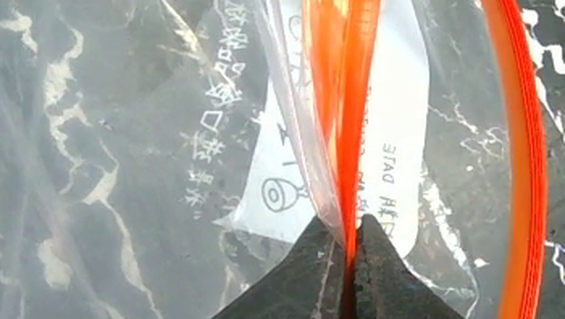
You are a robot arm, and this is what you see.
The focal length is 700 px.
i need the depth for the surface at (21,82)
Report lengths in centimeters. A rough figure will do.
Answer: About 28 centimeters
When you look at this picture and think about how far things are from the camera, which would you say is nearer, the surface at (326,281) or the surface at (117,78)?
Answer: The surface at (326,281)
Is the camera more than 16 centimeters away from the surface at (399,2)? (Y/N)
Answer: Y
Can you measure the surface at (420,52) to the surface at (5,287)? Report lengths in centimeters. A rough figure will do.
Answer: About 19 centimeters
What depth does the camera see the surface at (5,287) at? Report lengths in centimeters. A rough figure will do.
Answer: About 28 centimeters
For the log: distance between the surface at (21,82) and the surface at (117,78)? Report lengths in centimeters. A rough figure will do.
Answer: About 4 centimeters
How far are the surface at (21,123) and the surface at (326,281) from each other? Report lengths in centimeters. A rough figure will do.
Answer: About 21 centimeters
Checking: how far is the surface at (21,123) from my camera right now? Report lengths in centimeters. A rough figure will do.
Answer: About 28 centimeters
